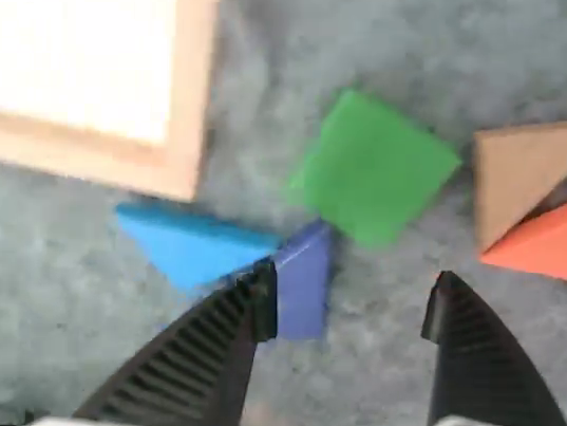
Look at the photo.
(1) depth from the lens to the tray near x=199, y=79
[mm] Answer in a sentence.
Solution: The depth is 115 millimetres.
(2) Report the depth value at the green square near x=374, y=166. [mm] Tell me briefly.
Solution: Around 123 millimetres.
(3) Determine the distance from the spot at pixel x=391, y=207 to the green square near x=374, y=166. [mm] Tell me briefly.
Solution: 14 millimetres or so.
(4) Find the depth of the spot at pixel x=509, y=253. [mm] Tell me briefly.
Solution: Close to 132 millimetres.
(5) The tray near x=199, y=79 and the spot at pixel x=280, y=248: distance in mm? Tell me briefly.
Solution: 57 millimetres
